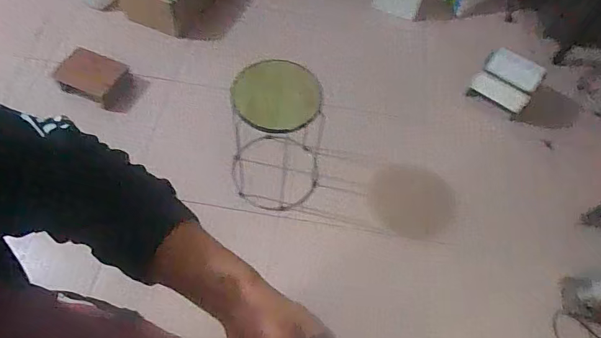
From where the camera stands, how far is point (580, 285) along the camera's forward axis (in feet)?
5.112

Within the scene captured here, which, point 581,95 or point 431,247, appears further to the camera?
point 581,95

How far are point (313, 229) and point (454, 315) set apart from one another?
0.673m

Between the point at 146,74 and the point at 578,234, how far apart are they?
2.072 meters

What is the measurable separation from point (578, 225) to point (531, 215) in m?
0.188

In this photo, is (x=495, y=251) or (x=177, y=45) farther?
(x=177, y=45)

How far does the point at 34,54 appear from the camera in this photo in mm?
2004

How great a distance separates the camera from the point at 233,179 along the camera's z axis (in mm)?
1763

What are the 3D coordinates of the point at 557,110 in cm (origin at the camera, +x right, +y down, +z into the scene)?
(128.6, -29.1, 208.3)

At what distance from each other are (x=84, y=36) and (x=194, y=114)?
27.40 inches

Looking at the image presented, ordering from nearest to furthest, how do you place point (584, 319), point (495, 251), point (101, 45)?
point (584, 319)
point (495, 251)
point (101, 45)

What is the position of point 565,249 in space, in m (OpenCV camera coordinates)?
(1.151, 0.349, 1.803)

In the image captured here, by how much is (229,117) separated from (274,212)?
0.476m

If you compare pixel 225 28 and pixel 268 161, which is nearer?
pixel 268 161

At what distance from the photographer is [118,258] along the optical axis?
0.441 metres

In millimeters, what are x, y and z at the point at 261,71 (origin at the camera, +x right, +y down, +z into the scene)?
(-131, -324, 1377)

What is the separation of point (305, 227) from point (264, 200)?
203mm

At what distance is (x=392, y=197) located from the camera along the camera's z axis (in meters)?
1.933

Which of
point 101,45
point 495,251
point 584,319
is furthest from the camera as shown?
point 101,45

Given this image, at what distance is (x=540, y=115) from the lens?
2.081m

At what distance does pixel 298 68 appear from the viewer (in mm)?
1401

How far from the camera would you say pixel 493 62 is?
1.898 meters

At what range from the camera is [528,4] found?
2198mm
